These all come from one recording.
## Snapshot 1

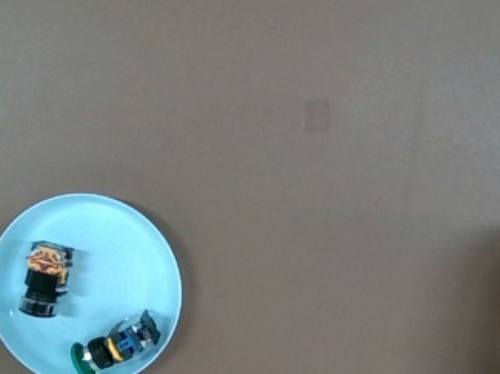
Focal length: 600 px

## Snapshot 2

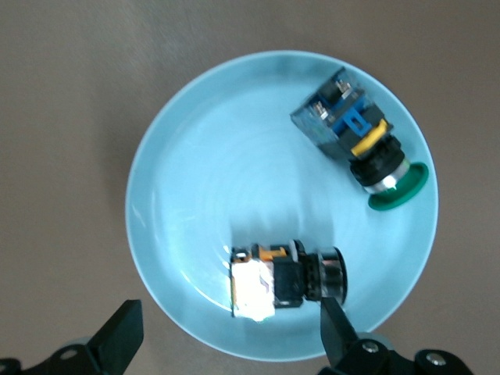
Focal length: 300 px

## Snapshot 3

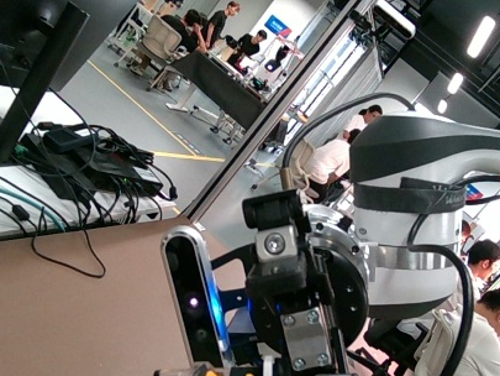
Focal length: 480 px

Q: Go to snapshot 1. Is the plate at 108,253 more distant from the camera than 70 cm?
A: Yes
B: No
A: B: No
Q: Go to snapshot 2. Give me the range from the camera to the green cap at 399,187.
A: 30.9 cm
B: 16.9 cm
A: B: 16.9 cm
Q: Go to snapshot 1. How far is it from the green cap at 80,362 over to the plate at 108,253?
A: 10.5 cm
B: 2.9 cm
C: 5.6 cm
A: A: 10.5 cm
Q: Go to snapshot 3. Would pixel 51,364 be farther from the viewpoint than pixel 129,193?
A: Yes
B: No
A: B: No
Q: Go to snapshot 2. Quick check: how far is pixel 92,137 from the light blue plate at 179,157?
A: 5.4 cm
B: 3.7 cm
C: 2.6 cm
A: A: 5.4 cm
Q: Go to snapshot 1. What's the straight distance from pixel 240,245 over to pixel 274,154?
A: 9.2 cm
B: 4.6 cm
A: A: 9.2 cm
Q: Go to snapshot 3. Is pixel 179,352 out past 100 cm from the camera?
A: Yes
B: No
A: B: No
